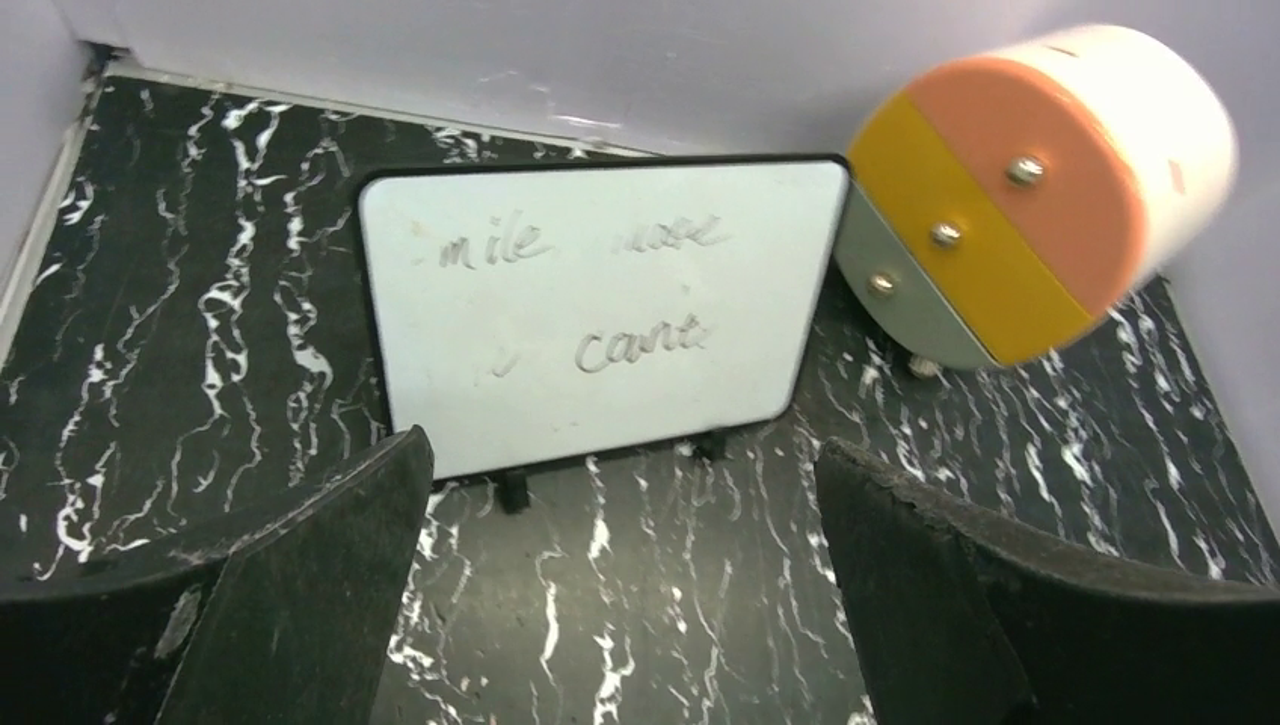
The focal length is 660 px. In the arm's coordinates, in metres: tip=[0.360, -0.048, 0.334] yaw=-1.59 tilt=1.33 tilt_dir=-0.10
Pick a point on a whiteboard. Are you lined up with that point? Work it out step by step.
Whiteboard: at (593, 293)
Going straight down, the gripper lands at: (478, 597)
Gap right in the image ≈ 0.038 m
Gap up in the image ≈ 0.161 m
Image right, in the arm's axes = (cos(yaw), sin(yaw)) = (cos(-1.59), sin(-1.59)) = (-0.019, -1.000)
Image up, in the arm's axes = (-sin(yaw), cos(yaw)) = (1.000, -0.019)
Move = gap right · image right + gap up · image up = 0.038 · (-0.019, -1.000) + 0.161 · (1.000, -0.019) = (0.160, -0.041) m
New position = tip + move = (0.360, -0.048) + (0.160, -0.041) = (0.520, -0.089) m
Length of the move = √(0.160² + (-0.041)²) = 0.165 m
Lined up (within 0.02 m)? 0.165 ≥ 0.02, so no
